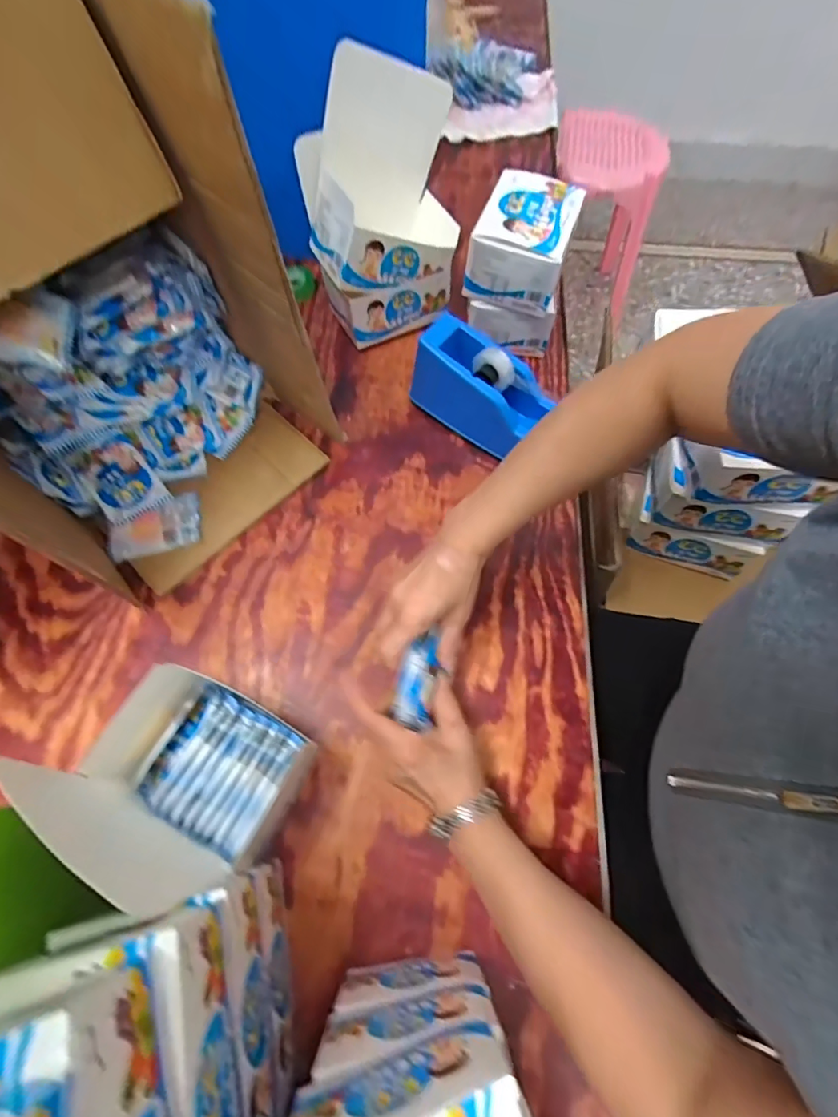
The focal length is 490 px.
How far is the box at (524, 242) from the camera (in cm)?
58.7
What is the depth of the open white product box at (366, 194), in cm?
60.2
